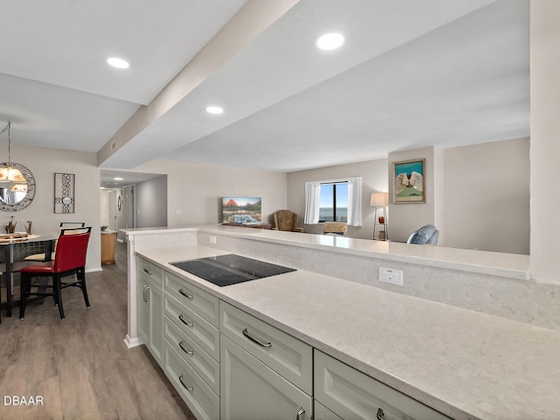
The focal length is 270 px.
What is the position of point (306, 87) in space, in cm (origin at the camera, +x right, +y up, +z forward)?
(18, 85, 190)

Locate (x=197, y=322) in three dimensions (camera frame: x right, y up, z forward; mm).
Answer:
(-454, -617, 1504)

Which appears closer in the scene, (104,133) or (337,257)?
(337,257)

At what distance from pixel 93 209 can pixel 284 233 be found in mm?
4686

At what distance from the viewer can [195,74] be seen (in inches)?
71.7

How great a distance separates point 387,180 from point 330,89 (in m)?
4.13

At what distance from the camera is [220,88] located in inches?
72.9

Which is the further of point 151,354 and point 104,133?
point 104,133

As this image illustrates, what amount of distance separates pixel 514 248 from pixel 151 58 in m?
5.76

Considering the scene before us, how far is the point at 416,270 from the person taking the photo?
119 centimetres

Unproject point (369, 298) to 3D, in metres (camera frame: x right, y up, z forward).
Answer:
(0.39, -0.39, 1.21)

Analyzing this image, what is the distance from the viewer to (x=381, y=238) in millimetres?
5957

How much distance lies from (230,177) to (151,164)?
6.65 ft

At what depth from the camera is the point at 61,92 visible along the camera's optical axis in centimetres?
256

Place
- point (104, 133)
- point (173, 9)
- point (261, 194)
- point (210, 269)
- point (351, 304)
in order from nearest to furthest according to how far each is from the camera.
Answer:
point (351, 304)
point (173, 9)
point (210, 269)
point (104, 133)
point (261, 194)

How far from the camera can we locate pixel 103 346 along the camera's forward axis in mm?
2467

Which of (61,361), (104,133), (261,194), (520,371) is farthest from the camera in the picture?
(261,194)

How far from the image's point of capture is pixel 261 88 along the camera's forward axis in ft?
6.16

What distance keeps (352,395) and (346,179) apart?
21.2 feet

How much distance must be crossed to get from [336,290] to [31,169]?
5732 mm

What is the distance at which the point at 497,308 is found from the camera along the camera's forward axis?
97 cm

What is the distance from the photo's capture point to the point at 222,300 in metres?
1.30

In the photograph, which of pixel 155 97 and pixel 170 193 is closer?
pixel 155 97
